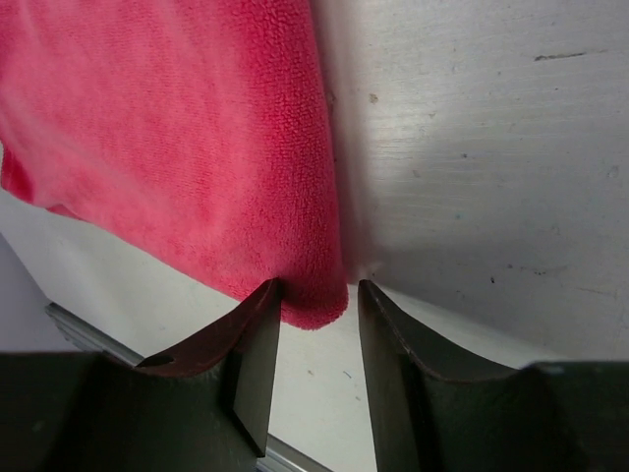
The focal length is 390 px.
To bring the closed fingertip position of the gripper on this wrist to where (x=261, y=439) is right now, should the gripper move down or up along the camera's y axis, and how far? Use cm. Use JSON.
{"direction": "down", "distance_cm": 3.6}

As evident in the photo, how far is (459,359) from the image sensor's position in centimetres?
7.3

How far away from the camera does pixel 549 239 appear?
10.8 centimetres

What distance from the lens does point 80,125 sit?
0.670 ft

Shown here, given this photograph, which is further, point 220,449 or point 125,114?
point 125,114

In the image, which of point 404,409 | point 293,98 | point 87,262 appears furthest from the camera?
point 87,262

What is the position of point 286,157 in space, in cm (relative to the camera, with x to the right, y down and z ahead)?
(-1.2, -2.8, 12.9)

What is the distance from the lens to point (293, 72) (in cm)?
11.7

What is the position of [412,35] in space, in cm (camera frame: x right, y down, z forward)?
(2.4, -5.5, 10.2)

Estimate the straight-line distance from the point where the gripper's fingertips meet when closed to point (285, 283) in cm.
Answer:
1.3

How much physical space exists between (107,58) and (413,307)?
0.545 feet

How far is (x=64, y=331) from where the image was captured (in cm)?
65.5

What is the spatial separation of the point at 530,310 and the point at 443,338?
0.05 metres

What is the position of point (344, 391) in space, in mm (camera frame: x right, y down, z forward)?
(13, 85, 219)

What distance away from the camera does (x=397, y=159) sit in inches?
4.85

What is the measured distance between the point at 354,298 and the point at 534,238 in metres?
0.08

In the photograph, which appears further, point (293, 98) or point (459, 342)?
point (459, 342)

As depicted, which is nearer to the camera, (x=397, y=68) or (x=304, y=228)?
(x=397, y=68)

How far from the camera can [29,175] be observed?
0.29m

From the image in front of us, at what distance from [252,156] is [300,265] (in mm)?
43

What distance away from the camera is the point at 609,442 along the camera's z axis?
3.0 cm

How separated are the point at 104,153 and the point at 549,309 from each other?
0.21m

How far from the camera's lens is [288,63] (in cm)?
11.6

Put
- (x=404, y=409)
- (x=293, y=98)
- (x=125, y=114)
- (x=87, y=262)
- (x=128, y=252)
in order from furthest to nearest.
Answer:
(x=87, y=262) → (x=128, y=252) → (x=125, y=114) → (x=293, y=98) → (x=404, y=409)

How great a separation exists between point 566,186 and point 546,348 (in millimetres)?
58

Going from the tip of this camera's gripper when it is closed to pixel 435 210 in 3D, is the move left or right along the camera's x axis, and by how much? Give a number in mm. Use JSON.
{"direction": "right", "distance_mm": 38}

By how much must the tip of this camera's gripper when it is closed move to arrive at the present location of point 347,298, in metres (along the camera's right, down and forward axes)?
(0.012, 0.005, 0.011)
